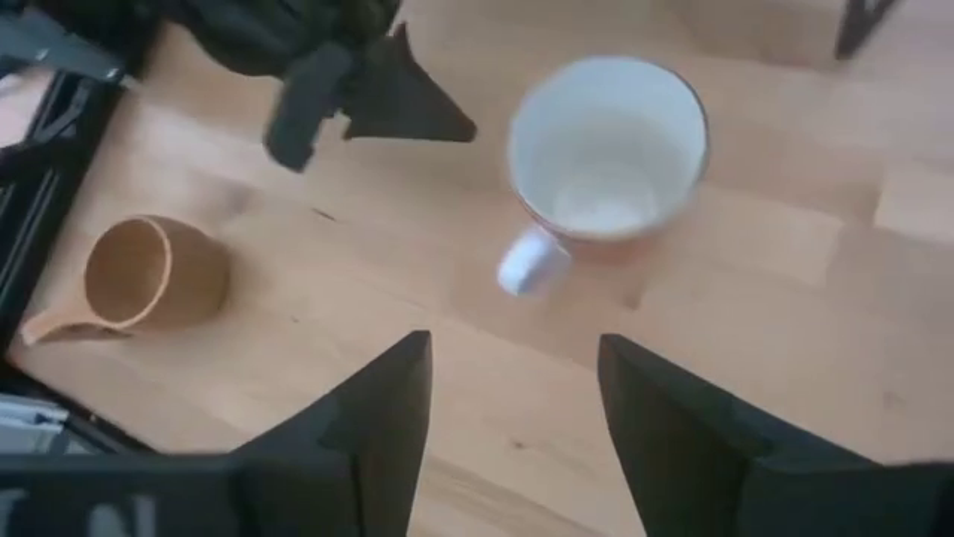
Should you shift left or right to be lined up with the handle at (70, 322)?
Should be left.
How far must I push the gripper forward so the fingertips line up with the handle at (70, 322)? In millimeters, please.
Approximately 233 mm.
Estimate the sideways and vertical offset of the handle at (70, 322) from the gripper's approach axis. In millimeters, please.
Go 324 mm to the left and 113 mm down.
